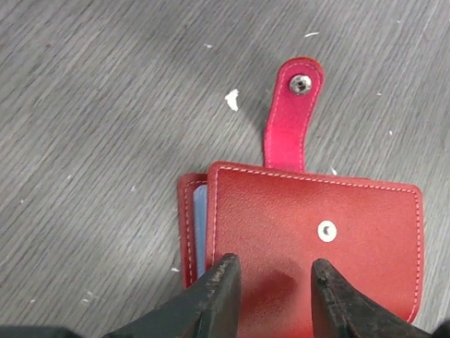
* **the wallet depth along approach from the gripper tips:** 0.9 inches
